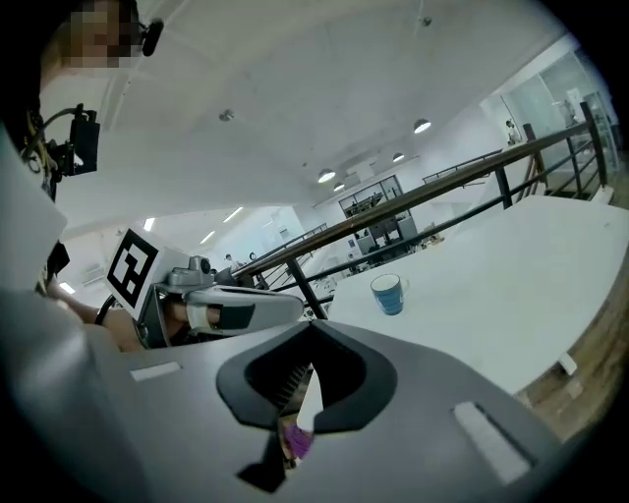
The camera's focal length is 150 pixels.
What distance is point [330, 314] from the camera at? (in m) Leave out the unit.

0.501

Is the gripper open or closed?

The gripper's dark jaws look open, with a gap between them.

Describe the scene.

A wide, fisheye view shows a bright indoor space with a white table and a blue and white mug on it. A dark railing runs behind the table, and lamps hang from the pale ceiling. Part of a gripper fills the bottom of the view, and a device with a black and white square marker is on the left.

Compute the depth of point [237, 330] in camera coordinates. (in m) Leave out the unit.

0.108

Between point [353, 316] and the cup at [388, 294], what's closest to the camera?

cup at [388, 294]

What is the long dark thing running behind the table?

It is a railing with a handrail and posts.

